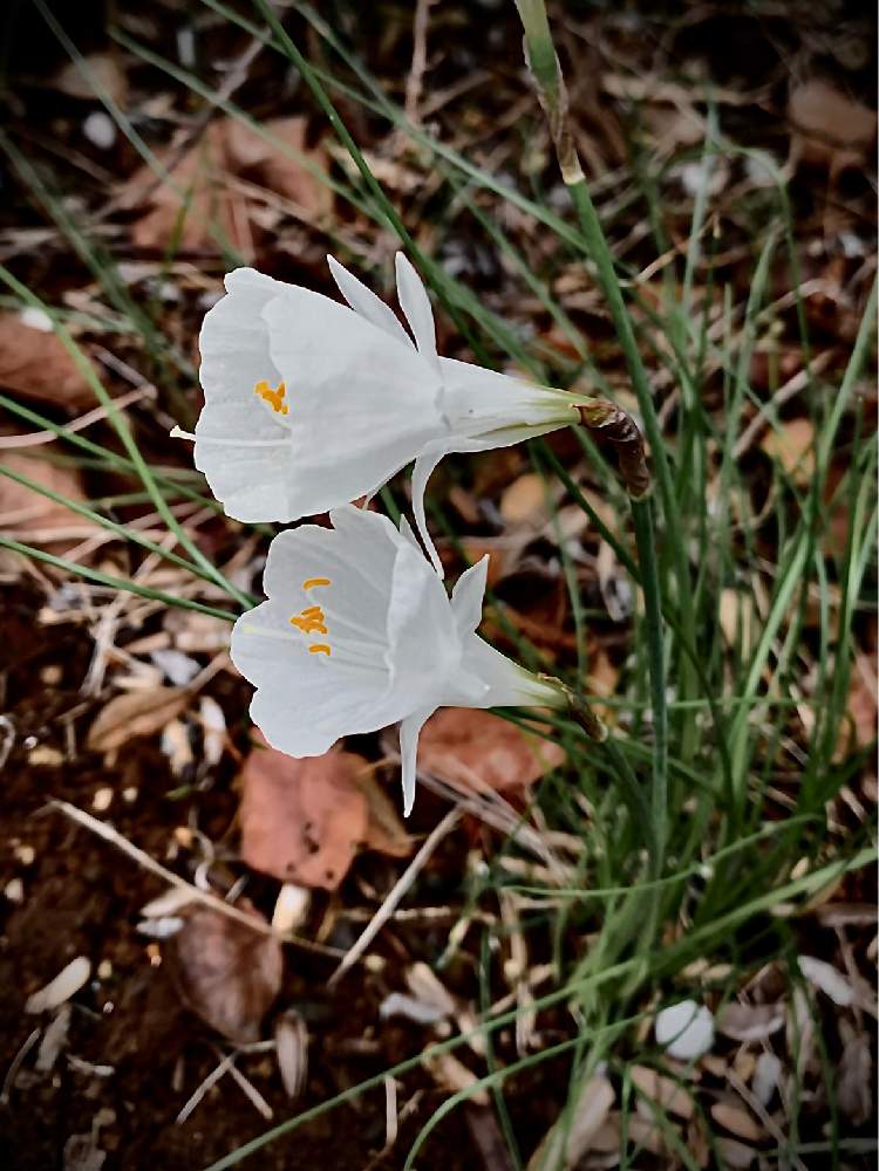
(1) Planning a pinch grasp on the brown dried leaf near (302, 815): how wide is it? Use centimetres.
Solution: about 1.7 cm
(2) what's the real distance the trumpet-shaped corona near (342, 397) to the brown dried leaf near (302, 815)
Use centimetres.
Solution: about 9.6 cm
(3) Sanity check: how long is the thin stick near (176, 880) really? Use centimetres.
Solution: about 4.4 cm
